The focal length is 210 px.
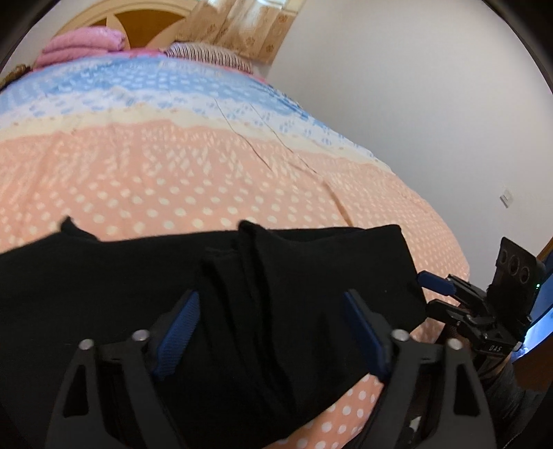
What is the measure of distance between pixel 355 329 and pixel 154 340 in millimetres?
88

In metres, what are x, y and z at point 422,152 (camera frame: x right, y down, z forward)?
(0.965, -0.534, 1.006)

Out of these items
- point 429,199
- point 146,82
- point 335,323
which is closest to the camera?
point 335,323

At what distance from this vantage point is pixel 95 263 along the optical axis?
9.0 centimetres

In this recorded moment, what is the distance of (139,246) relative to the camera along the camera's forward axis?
0.353 ft

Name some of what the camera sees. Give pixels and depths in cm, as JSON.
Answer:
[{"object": "white wall", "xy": [415, 121], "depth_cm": 99.0}]

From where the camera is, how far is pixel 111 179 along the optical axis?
0.156 metres

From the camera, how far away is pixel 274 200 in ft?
0.747

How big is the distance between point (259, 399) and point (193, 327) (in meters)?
0.056

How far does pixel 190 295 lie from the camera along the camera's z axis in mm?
100

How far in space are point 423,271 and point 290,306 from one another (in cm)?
17.3

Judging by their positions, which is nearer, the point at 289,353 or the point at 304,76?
the point at 289,353

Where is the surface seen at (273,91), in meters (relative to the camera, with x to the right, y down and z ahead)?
(0.019, -0.728, 0.877)

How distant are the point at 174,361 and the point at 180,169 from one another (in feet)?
0.626

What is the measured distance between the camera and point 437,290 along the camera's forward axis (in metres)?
0.182

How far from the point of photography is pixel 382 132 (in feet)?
3.951

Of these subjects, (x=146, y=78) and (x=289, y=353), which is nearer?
(x=289, y=353)

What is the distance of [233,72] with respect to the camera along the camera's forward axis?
904 mm
